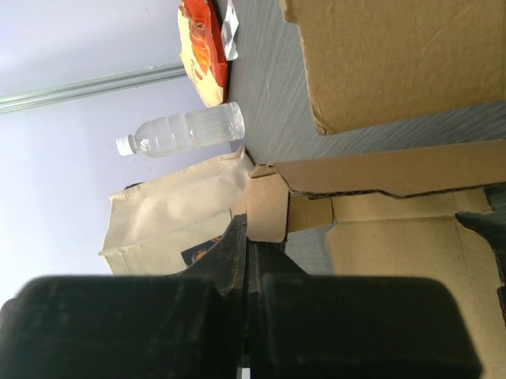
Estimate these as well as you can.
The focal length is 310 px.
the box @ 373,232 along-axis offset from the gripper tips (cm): 2.1
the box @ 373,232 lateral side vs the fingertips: right
